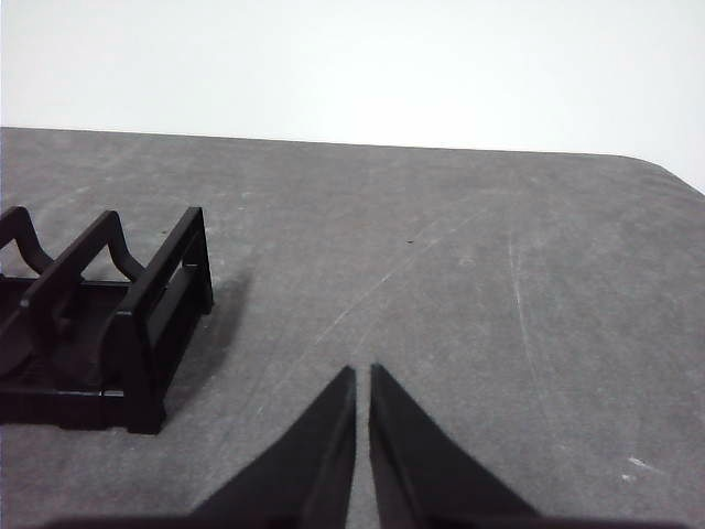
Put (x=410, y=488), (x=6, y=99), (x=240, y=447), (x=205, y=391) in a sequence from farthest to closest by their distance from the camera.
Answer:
(x=6, y=99) → (x=205, y=391) → (x=240, y=447) → (x=410, y=488)

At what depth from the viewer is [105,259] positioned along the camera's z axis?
0.41 meters

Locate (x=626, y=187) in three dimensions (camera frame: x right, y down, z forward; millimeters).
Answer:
(329, -93, 620)

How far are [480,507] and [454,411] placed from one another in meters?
0.23

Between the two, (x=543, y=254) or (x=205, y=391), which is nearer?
(x=205, y=391)

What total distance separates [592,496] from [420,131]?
1.822ft

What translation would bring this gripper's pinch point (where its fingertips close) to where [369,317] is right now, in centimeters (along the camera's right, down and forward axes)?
(0.5, 1.0, 23.6)

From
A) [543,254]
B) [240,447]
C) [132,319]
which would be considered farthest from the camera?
[543,254]

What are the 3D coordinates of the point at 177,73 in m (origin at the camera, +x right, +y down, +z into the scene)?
(-0.245, -0.254, 0.668)

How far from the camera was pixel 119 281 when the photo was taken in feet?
1.13

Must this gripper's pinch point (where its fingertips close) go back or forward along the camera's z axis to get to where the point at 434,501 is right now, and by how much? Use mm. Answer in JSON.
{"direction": "back", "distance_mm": 55}

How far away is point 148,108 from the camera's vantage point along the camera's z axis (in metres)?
0.69

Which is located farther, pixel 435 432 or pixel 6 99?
pixel 6 99

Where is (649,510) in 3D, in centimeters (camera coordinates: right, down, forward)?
(13.8, 11.9, 23.8)

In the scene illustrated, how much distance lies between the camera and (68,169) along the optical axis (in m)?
0.57

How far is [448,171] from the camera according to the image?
0.64 m

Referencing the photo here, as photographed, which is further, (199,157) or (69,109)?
(69,109)

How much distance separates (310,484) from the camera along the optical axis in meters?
0.07

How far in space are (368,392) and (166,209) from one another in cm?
30.8

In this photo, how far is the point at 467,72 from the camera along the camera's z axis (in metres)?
0.67

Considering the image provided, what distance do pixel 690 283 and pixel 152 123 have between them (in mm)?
671

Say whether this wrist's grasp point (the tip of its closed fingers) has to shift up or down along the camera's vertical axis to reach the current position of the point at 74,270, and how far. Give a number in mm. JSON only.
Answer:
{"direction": "up", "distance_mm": 26}

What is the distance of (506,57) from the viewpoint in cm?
66.1

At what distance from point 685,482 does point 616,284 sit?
0.636 ft

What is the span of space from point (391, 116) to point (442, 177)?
142 millimetres

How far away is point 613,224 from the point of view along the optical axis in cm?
52.1

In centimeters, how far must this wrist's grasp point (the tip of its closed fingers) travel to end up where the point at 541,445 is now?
18.8
